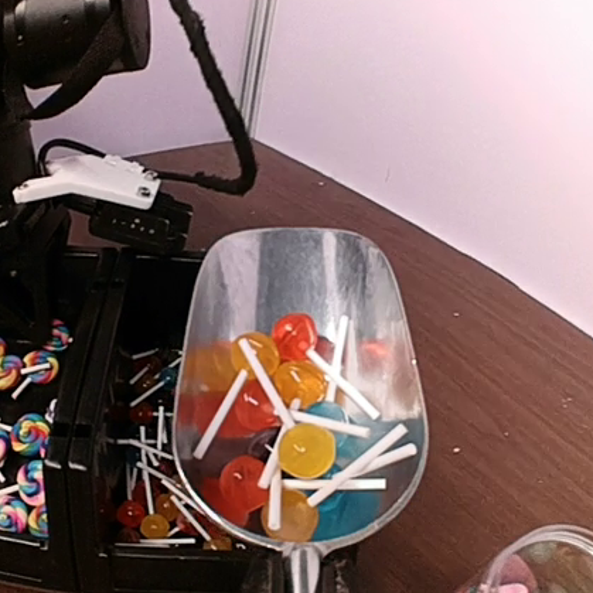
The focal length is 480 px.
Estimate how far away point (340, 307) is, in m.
0.14
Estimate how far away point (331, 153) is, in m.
0.73
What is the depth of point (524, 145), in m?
0.51
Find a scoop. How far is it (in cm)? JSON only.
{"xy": [304, 279], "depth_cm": 14.5}
